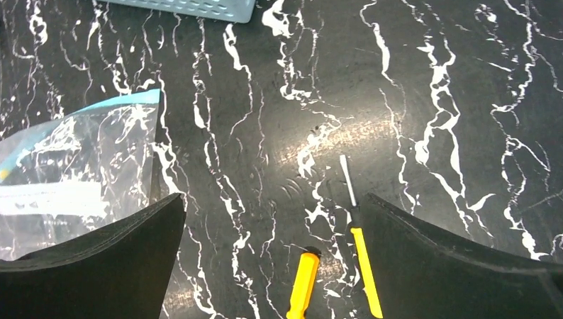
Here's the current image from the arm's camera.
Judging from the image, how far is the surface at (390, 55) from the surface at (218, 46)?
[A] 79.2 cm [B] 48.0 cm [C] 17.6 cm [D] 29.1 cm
[C]
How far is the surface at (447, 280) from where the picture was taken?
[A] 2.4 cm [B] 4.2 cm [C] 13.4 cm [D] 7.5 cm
[D]
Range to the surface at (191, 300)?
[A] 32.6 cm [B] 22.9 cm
[A]
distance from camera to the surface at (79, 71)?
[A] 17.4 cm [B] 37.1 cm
[B]
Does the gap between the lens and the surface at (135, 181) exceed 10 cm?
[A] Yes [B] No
[A]
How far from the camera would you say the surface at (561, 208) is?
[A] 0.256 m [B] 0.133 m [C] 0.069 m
[A]
